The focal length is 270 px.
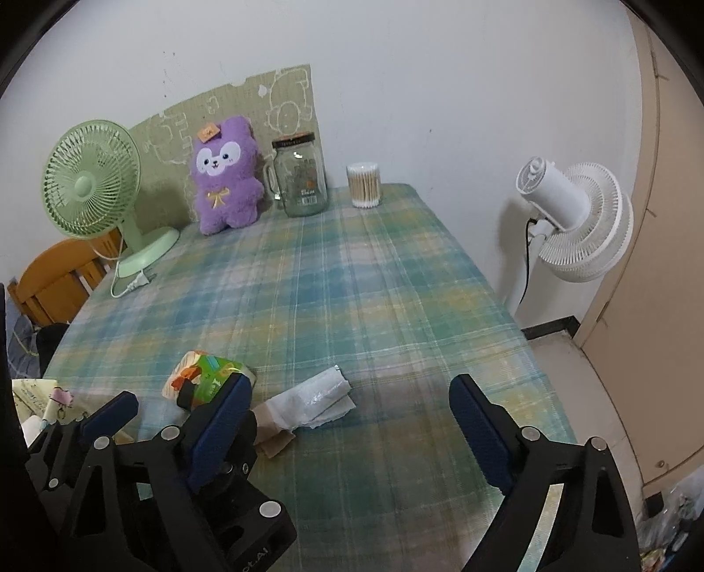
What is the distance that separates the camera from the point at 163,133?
387 millimetres

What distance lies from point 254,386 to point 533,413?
0.22 meters

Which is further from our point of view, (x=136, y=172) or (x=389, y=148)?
(x=389, y=148)

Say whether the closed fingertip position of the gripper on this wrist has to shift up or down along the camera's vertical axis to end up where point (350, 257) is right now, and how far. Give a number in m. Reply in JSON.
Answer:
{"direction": "up", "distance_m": 0.092}

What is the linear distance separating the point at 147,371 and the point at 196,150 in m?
0.40

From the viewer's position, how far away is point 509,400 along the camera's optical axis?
0.17 meters

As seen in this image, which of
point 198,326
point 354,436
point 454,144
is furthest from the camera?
point 454,144

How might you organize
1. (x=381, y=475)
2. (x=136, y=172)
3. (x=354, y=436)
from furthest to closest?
(x=136, y=172), (x=354, y=436), (x=381, y=475)

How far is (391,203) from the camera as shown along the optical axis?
17.77 inches

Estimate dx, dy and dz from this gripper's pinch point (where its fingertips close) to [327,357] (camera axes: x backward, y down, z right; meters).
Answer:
(-0.096, 0.009, -0.020)

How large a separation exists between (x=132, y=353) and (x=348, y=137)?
1.704 ft

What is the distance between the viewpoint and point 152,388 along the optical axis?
212 millimetres

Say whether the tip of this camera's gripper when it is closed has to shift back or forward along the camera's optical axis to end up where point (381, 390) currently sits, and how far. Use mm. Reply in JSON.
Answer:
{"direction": "forward", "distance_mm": 67}

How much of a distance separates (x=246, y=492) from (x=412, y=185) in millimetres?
597

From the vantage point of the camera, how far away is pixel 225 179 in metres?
0.40

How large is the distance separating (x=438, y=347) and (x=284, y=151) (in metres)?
0.37

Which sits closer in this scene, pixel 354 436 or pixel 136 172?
pixel 354 436

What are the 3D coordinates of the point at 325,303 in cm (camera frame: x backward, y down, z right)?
(-27.6, 0.0, -2.5)

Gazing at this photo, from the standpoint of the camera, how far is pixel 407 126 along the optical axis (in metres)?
0.46

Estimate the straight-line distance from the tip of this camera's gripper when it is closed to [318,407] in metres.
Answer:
0.06

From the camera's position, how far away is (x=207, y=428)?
7.4 cm

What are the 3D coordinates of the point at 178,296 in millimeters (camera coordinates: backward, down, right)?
(-323, -9, -239)

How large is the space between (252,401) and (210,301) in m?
0.16

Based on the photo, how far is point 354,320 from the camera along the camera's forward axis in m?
0.25

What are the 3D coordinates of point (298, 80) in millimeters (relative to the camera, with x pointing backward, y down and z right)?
(-375, -419, -96)

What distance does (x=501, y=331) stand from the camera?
0.22 metres

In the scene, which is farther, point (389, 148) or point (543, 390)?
point (389, 148)
